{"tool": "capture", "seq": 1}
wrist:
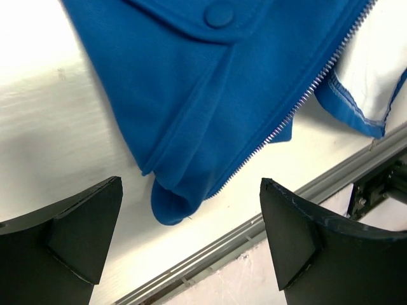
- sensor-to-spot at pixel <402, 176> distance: 40.7 centimeters.
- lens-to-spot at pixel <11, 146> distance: 14.4 centimeters.
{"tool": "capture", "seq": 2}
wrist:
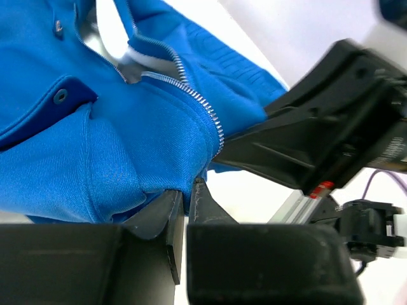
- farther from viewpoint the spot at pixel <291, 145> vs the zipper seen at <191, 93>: The spot at pixel <291, 145>.
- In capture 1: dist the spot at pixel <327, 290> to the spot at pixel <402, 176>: 44.8 centimeters.
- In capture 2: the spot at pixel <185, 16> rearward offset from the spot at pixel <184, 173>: 42.7 centimeters.
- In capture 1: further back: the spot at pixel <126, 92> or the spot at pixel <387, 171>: The spot at pixel <387, 171>.
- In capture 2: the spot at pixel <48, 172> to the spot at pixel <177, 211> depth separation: 5.7 centimeters.
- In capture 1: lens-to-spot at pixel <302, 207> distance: 9.4 centimeters.
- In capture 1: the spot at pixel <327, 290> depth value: 7.3 centimeters.
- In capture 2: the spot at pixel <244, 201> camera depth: 44.9 centimeters.
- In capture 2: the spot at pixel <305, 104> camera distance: 16.8 centimeters.
